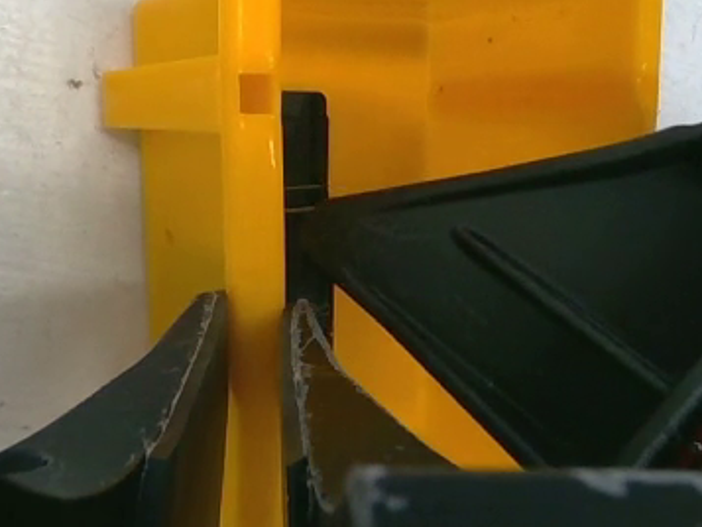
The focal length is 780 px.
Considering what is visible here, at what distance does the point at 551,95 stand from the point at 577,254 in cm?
8.6

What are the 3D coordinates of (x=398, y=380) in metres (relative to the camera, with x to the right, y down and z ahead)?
(0.015, 0.037, 0.253)

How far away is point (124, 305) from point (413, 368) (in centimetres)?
9.7

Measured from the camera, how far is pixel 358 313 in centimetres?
23.9

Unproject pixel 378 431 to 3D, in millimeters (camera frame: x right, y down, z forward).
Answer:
(3, 18, 87)

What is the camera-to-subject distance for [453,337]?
0.493 ft

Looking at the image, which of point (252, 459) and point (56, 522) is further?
point (252, 459)

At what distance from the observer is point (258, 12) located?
0.436ft

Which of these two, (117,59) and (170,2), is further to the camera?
(117,59)

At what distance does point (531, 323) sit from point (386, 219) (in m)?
0.04

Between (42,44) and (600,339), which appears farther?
(42,44)

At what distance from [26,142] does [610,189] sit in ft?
0.44

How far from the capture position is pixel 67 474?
0.225ft

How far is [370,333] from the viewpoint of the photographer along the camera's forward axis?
0.24m

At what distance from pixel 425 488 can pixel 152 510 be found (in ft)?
0.14

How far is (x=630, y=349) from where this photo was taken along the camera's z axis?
0.445 ft

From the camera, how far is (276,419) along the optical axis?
5.81 inches

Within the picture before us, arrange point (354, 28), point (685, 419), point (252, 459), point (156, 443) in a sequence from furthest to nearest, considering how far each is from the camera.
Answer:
point (354, 28) > point (252, 459) > point (685, 419) > point (156, 443)

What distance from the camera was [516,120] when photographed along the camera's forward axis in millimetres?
225

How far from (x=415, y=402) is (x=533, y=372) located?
0.391ft

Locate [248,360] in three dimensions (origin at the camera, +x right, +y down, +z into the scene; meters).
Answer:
(-0.019, 0.018, 0.142)

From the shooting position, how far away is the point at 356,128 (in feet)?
0.77

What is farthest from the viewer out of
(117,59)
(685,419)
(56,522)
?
(117,59)
